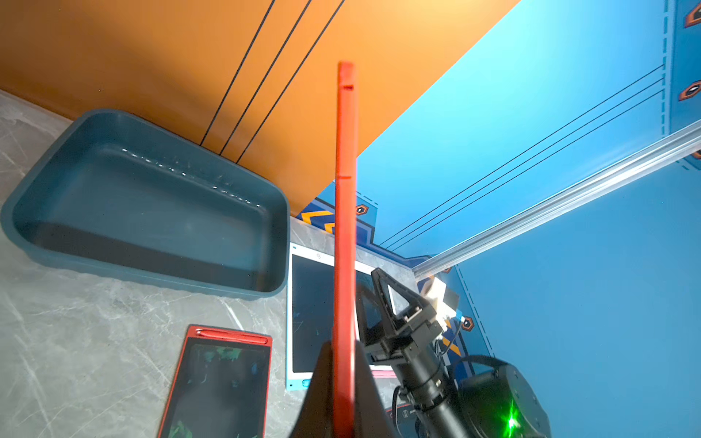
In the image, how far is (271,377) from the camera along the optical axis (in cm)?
42.3

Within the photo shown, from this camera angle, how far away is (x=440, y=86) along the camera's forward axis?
1.488 ft

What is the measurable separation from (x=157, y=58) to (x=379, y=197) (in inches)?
20.24

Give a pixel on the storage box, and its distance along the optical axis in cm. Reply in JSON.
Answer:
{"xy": [152, 212], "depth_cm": 41.9}

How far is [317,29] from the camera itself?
366 millimetres

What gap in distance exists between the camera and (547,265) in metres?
0.724

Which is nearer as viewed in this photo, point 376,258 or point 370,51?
point 370,51

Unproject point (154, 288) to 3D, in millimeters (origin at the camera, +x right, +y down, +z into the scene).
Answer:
(-286, 104, 373)

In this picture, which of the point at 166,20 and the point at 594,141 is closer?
the point at 166,20

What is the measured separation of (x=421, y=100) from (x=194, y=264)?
50.2 centimetres

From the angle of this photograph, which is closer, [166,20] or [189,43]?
[166,20]

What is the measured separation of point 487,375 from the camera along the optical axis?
0.274 m

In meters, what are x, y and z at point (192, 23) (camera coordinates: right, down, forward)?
(-0.211, -0.253, 0.345)

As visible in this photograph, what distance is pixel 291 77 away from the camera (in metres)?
0.414

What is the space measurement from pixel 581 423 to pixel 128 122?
3.630 feet

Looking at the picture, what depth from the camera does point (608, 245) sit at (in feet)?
2.120

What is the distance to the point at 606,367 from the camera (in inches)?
22.79

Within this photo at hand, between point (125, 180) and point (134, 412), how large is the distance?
1.058 ft
